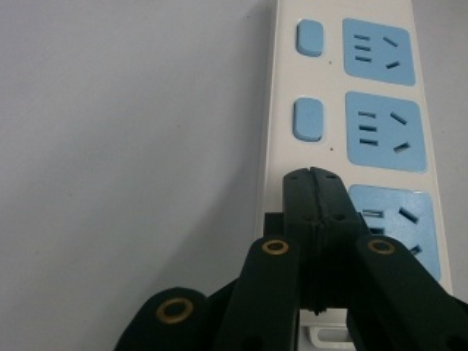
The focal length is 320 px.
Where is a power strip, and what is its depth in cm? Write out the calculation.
Pixel: (347, 123)
Opposite edges: (265, 146), (432, 146)
Apparent size = 432 - 265 = 167 px
Actual size ≈ 7.0 cm
Distance from the camera = focal length × actual size / apparent size = 320 × 7.0 / 167 = 13.4 cm
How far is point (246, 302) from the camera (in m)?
0.06
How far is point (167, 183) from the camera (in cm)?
13.5
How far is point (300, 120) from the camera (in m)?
0.12
